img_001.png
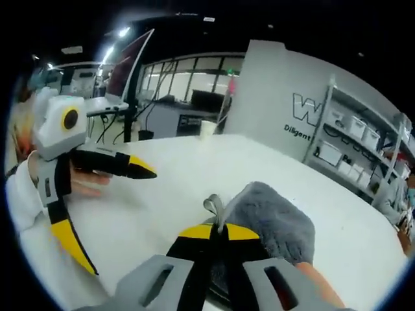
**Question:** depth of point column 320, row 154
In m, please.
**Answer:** around 1.68 metres

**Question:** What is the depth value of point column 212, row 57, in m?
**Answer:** around 3.25 metres

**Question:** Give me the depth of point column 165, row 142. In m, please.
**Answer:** around 0.49 metres

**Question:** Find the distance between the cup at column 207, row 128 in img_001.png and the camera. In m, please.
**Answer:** around 0.61 metres

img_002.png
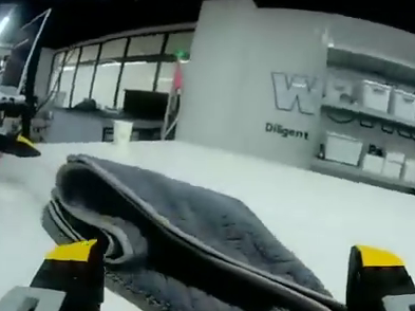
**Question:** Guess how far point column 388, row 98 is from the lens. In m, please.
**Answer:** around 1.48 metres

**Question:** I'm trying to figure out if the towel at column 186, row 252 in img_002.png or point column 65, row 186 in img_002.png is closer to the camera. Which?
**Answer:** the towel at column 186, row 252 in img_002.png

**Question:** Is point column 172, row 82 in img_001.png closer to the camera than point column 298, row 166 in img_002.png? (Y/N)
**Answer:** N

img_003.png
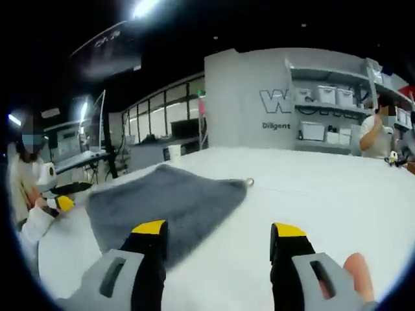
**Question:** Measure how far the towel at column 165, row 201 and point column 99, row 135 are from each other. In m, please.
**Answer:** around 0.39 metres

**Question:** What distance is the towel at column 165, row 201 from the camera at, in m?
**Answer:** around 0.30 metres

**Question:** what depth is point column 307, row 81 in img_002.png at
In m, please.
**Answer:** around 2.41 metres

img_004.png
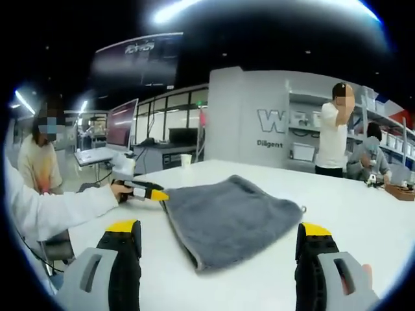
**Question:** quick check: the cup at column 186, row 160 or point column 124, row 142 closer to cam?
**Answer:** point column 124, row 142

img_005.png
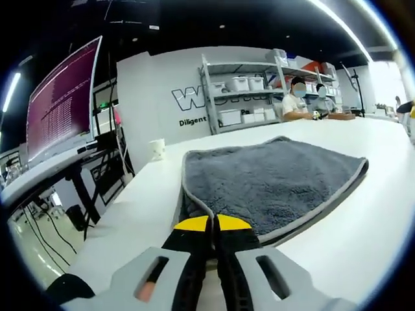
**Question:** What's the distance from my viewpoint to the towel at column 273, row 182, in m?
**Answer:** around 0.20 metres

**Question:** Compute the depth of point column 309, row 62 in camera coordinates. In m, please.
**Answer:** around 2.90 metres

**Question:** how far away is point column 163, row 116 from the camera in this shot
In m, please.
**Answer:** around 2.52 metres

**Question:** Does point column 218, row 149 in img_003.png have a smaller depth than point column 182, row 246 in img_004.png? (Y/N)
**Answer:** N

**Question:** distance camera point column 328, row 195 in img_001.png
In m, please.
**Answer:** around 0.44 metres

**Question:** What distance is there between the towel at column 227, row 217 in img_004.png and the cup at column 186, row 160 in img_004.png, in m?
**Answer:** around 0.58 metres

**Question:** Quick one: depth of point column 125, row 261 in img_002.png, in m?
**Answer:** around 0.16 metres

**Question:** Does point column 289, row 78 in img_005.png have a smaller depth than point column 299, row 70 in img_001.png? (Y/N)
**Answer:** N

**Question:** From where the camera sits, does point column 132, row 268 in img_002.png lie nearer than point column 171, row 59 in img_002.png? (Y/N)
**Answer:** Y

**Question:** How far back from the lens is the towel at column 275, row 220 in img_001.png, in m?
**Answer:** around 0.17 metres

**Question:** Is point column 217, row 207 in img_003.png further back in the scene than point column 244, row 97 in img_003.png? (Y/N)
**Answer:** N

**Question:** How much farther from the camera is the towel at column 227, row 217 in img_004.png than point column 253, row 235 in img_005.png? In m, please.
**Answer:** 0.25 metres

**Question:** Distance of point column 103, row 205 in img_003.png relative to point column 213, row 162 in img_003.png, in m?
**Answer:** around 0.50 metres

